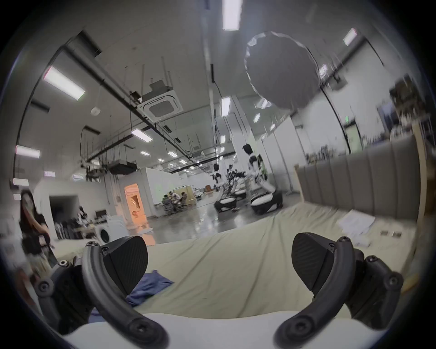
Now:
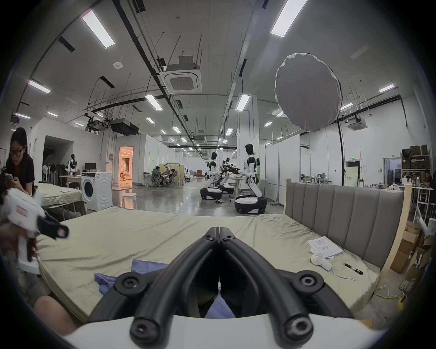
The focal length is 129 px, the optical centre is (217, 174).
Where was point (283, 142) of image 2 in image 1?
[277, 130]
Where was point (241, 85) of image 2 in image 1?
[217, 90]
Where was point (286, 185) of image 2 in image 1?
[295, 172]
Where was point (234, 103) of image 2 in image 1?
[217, 110]
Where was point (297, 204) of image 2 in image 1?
[313, 187]
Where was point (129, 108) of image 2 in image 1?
[120, 148]
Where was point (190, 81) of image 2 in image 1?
[168, 104]
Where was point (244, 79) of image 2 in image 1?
[218, 83]
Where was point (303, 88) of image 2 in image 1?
[277, 70]
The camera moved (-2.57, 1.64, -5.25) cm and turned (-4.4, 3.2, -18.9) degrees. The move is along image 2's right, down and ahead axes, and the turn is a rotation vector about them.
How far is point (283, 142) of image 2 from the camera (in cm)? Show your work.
In image 1: (277, 130)
Lens distortion: too large to triangulate
Estimated depth ≈ 321.4 cm
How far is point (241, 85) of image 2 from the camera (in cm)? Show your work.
In image 1: (217, 90)
Lens distortion: too large to triangulate
Estimated depth ≈ 546.4 cm
